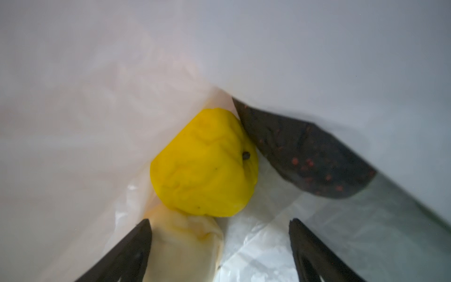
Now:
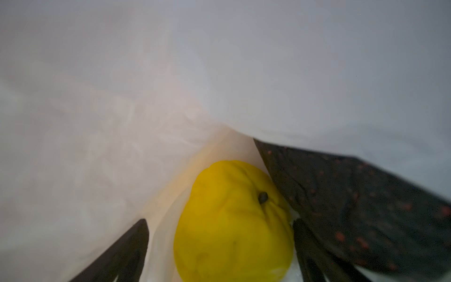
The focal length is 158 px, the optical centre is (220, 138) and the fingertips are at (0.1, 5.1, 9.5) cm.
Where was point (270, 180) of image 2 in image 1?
[248, 136]
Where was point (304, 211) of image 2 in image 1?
[270, 149]
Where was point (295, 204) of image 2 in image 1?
[264, 145]
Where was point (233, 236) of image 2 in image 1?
[216, 164]
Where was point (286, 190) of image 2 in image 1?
[257, 135]
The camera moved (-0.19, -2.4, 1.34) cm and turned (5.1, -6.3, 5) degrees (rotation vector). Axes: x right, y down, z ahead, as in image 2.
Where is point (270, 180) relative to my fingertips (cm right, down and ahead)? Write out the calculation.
Match in image 1: (248, 136)
Lens distortion: small, but non-square pixels can throw off triangulation
Depth ≈ 10.6 cm
Right of the camera ≈ 3.4 cm
Down from the camera ≈ 2.6 cm
Offset = (right, down, depth) - fingertips = (3.4, 2.6, 10.6) - (0.1, 5.1, 9.5) = (3.3, -2.5, 1.1) cm
Would the fingertips close on that exact spot? no
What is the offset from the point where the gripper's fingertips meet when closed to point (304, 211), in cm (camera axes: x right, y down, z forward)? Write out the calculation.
Match in image 1: (270, 149)
Lens distortion: small
With the camera's turn undone = (270, 149) rotated by (-5.1, 6.3, -5) degrees = (292, 159)
Disparity in y = 159 - 211 = -52 px
Pixels from centre = 159 - 138 = 21 px
Depth = (focal length * move down - pixels from centre * move ahead) / disparity = (158 * (-2.4) - 21 * 1.34) / (-52) = (-379.2 - 28.14) / (-52) = -407.34 / (-52) = 7.8 cm
Right of the camera ≈ 4.1 cm
Down from the camera ≈ 3.4 cm
Offset = (right, down, depth) - fingertips = (4.1, 3.4, 7.8) - (0.1, 5.1, 9.5) = (4.0, -1.7, -1.7) cm
Would the fingertips close on that exact spot? no
